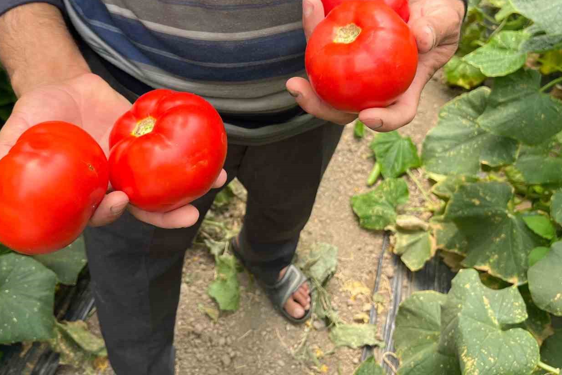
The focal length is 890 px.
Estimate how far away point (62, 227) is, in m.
0.69
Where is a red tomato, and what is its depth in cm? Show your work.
Pixel: (46, 188)
Opposite edges: (7, 246), (85, 131)
Size in pixels = sqrt((85 - 7)^2 + (246 - 131)^2) = 139 px
Actual size: about 10.7 cm
Depth = focal length * actual size / size in pixels = 890 * 10.7 / 139 = 68.5 cm
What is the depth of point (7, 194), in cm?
68.4
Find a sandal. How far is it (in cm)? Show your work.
Pixel: (279, 286)
Opposite edges: (229, 242), (310, 314)
Size in pixels = sqrt((310 - 229)^2 + (314 - 242)^2) = 108 px
Actual size: about 14.6 cm
Depth = focal length * actual size / size in pixels = 890 * 14.6 / 108 = 120.3 cm
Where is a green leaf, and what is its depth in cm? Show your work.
Pixel: (493, 230)
Opposite edges: (465, 184), (523, 282)
Size in pixels = sqrt((523 - 465)^2 + (282 - 184)^2) = 114 px
Actual size: about 14.2 cm
Depth = focal length * actual size / size in pixels = 890 * 14.2 / 114 = 110.9 cm
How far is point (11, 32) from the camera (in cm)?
77.9
